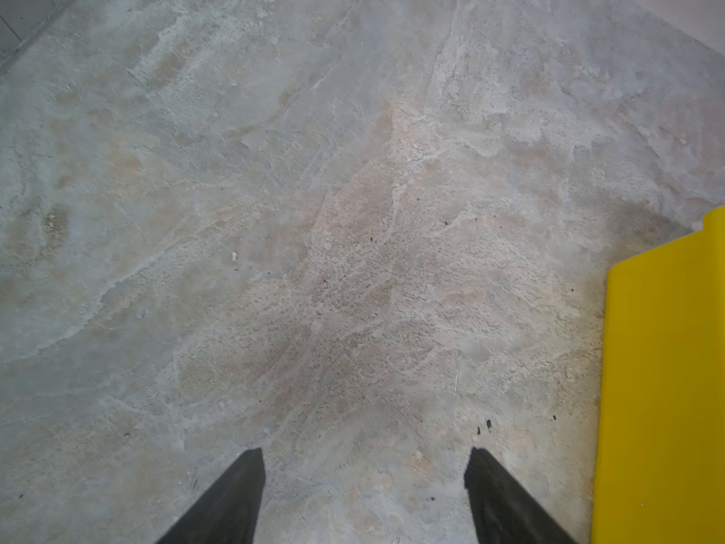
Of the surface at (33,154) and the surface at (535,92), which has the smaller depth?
The surface at (33,154), I think.
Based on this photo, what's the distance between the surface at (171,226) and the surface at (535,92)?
~308 millimetres
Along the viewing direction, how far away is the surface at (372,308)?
About 187 millimetres from the camera.
